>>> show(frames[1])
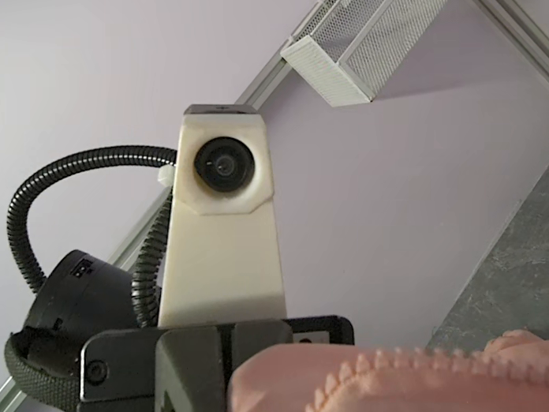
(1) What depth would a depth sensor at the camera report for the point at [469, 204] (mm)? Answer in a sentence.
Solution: The distance from the camera to the point at [469, 204] is 789 millimetres.
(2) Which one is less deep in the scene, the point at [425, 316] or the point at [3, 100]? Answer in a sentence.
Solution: Of the point at [425, 316] and the point at [3, 100], nearest the camera position is the point at [3, 100].
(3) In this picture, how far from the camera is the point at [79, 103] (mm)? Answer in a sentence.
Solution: Looking through the camera, the point at [79, 103] is about 690 millimetres away.
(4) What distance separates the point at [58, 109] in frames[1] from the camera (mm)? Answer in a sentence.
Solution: Along the camera's viewing axis, the point at [58, 109] in frames[1] is 688 millimetres out.
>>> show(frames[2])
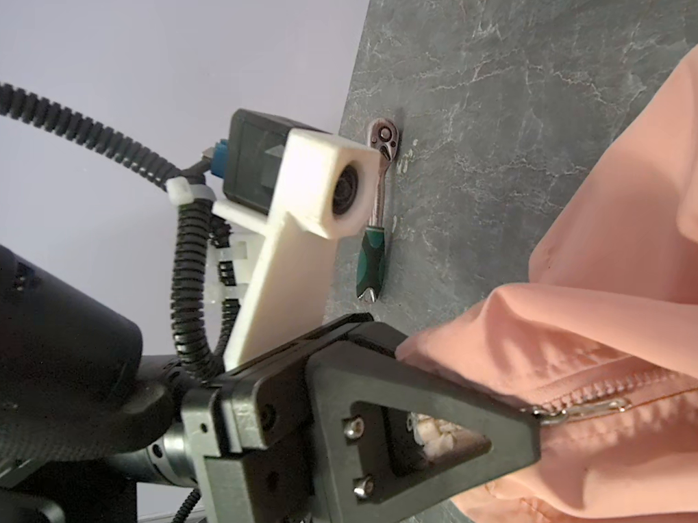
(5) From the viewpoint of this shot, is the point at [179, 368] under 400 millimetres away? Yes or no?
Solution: yes
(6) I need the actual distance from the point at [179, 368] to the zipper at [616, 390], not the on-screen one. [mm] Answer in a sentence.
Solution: The zipper at [616, 390] lies at a distance from the point at [179, 368] of about 159 millimetres.
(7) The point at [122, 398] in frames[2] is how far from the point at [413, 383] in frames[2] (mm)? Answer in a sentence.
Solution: The direct distance between the point at [413, 383] in frames[2] and the point at [122, 398] in frames[2] works out to 106 millimetres.
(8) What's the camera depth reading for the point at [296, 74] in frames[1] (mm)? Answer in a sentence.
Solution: Relative to the camera, the point at [296, 74] in frames[1] sits at a depth of 734 millimetres.
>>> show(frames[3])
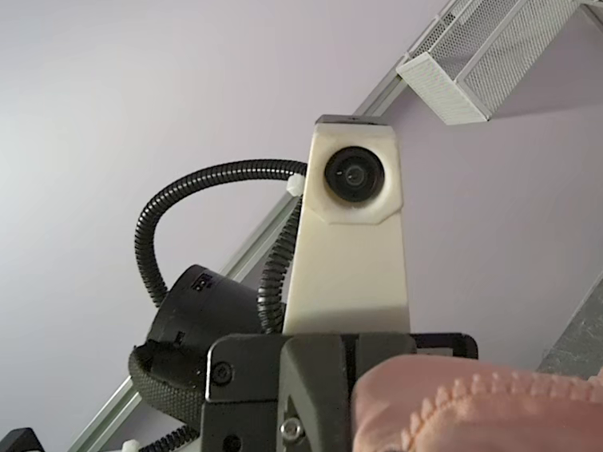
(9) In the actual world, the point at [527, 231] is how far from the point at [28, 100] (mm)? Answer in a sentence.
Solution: A string stretched from the point at [527, 231] to the point at [28, 100] would measure 662 millimetres.
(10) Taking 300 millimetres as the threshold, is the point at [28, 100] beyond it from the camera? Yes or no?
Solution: yes
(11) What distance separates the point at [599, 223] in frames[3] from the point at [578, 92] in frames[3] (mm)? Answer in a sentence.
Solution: distance from the point at [599, 223] in frames[3] to the point at [578, 92] in frames[3] is roughly 186 millimetres
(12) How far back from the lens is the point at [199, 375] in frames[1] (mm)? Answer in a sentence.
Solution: The distance between the lens and the point at [199, 375] in frames[1] is 174 millimetres.
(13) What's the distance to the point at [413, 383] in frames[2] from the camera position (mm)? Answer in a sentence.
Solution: From the look of it, the point at [413, 383] in frames[2] is 153 millimetres from the camera.
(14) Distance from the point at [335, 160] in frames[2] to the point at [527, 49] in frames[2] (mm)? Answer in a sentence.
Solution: The distance of the point at [527, 49] in frames[2] from the point at [335, 160] in frames[2] is about 204 millimetres.
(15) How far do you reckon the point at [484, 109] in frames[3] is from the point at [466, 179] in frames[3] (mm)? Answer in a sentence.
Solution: A string stretched from the point at [484, 109] in frames[3] to the point at [466, 179] in frames[3] would measure 172 millimetres.
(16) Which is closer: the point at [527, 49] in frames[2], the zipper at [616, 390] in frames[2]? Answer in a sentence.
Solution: From the camera's viewpoint, the closer of the point at [527, 49] in frames[2] and the zipper at [616, 390] in frames[2] is the zipper at [616, 390] in frames[2].
